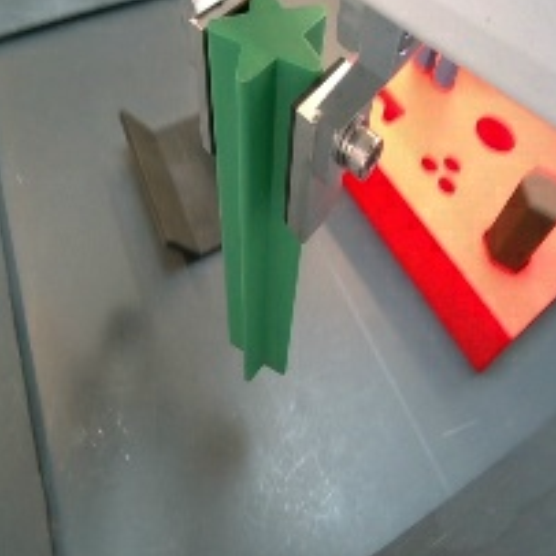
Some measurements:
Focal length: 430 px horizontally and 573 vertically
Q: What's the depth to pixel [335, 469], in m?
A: 0.306 m
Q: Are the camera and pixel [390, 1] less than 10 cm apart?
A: yes
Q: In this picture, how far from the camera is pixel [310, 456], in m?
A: 0.307 m
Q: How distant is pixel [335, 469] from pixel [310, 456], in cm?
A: 1.8 cm
